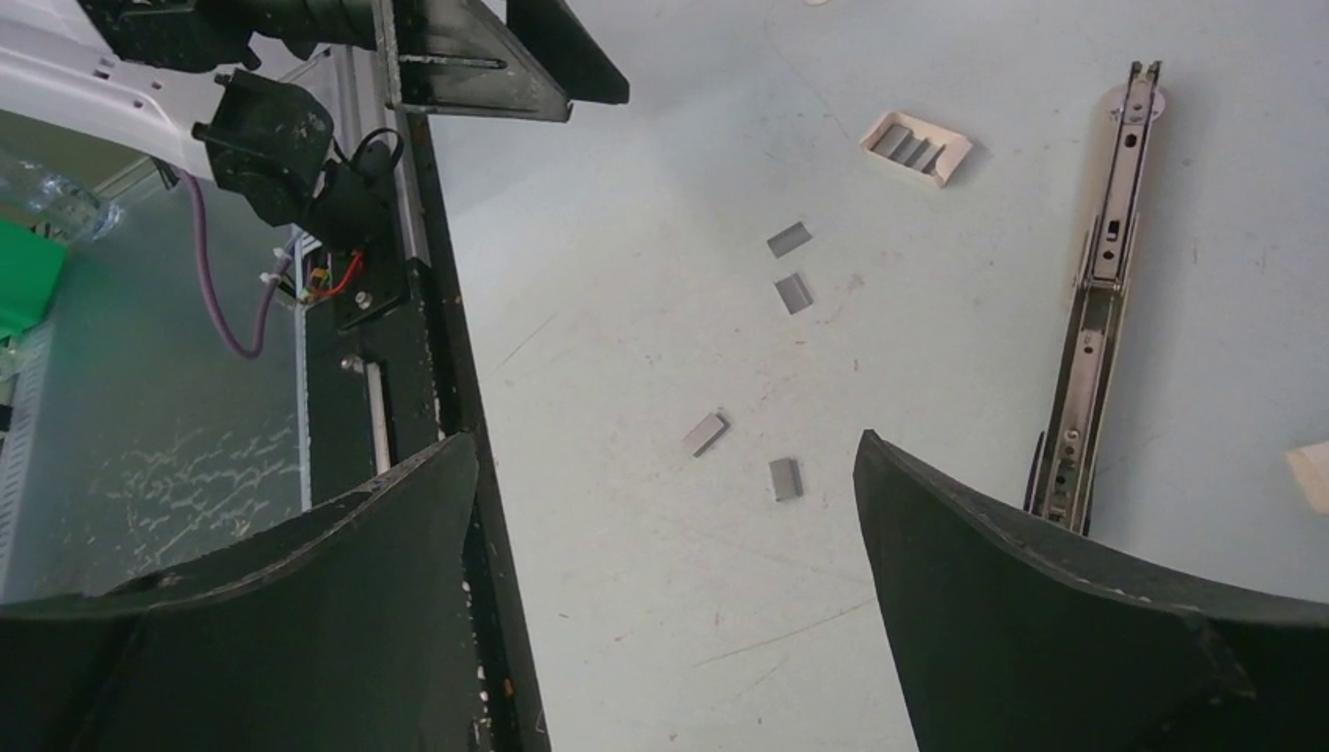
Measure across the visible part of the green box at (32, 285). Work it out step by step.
Physical size ≈ 10.5 cm
Edges: (32, 234), (32, 326)
Size in the image = 326 - 234 = 92 px
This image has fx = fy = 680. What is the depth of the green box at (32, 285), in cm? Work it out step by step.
Depth = focal length * physical size / size in the image = 680 * 10.5 / 92 = 77.6 cm
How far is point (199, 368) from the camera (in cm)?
61.7
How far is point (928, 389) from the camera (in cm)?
37.6
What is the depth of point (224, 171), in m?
0.481
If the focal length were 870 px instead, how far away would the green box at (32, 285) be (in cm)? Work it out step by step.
Depth = focal length * physical size / size in the image = 870 * 10.5 / 92 = 99.3 cm
